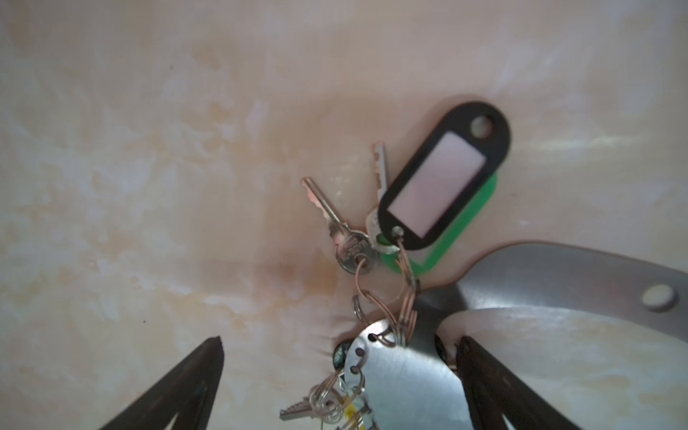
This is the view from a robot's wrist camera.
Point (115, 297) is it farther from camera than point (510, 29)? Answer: yep
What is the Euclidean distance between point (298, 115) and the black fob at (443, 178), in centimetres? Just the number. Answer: 5.5
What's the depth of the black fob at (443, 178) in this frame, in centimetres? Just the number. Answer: 8.2
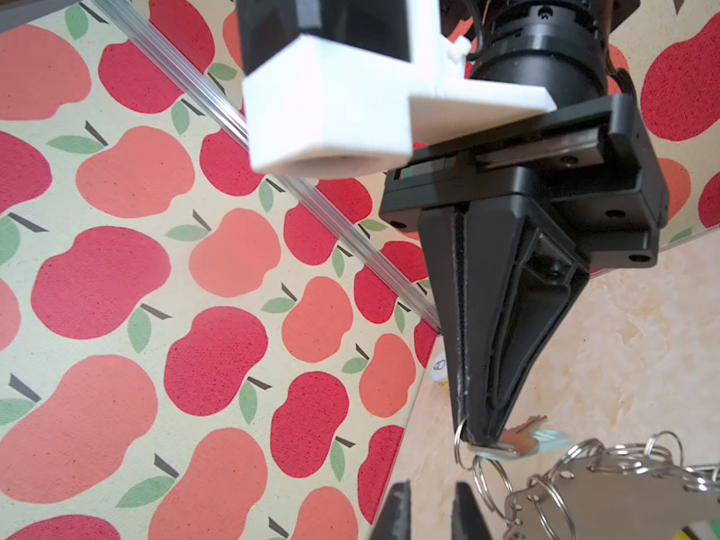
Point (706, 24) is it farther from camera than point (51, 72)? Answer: nope
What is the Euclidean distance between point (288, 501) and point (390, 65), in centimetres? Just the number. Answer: 75.3
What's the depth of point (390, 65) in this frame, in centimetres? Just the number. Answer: 8.6
